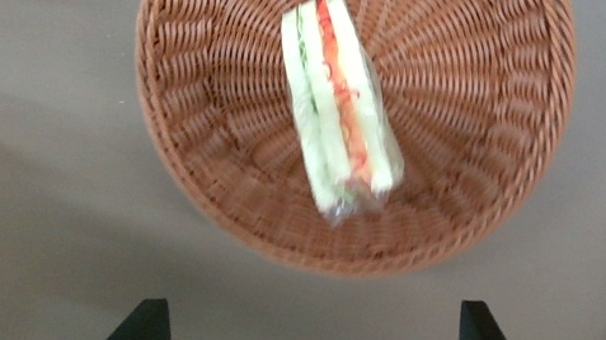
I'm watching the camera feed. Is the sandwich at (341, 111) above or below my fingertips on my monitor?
above
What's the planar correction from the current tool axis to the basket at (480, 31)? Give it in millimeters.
104 millimeters to the right, 105 millimeters up
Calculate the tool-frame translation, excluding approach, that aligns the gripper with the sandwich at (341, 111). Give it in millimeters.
5 millimeters to the right, 53 millimeters up
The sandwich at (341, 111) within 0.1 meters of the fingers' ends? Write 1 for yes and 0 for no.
0
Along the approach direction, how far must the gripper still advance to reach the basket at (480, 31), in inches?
about 8.4 inches
